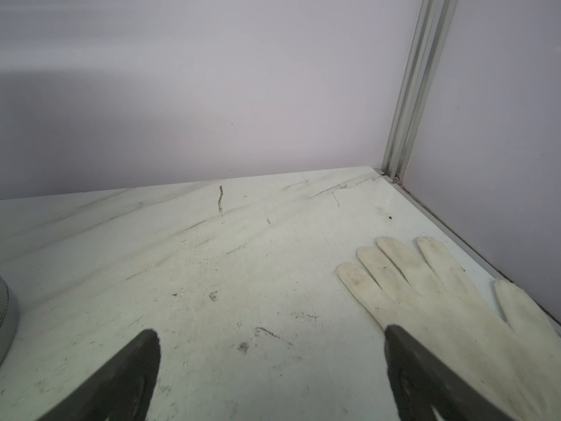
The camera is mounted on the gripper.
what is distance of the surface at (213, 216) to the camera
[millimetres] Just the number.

322

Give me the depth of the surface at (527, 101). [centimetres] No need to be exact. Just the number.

27

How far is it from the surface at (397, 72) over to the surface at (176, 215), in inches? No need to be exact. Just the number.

16

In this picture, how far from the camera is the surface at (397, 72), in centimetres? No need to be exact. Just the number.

40

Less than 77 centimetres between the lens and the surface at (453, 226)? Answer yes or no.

yes

